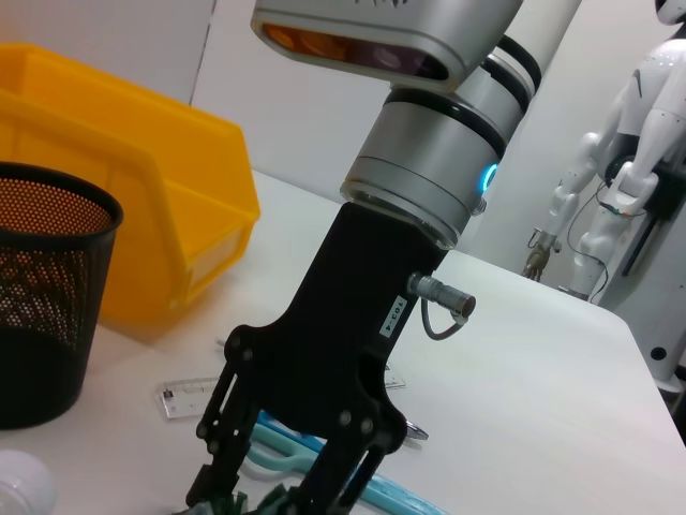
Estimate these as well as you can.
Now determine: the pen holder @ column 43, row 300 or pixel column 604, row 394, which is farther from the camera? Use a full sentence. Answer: Of the pen holder @ column 43, row 300 and pixel column 604, row 394, the camera is farther from pixel column 604, row 394.
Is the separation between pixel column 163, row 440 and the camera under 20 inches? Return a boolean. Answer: true
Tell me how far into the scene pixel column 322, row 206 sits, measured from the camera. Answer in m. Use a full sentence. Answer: The z-distance from the camera to pixel column 322, row 206 is 0.794 meters.
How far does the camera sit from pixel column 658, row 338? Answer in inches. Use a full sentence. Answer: Along the camera's viewing axis, pixel column 658, row 338 is 78.6 inches out.
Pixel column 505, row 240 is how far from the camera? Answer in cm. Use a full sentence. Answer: Looking through the camera, pixel column 505, row 240 is about 239.8 centimeters away.
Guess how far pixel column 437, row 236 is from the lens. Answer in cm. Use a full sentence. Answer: Measured from the camera, pixel column 437, row 236 is 24.6 centimeters away.
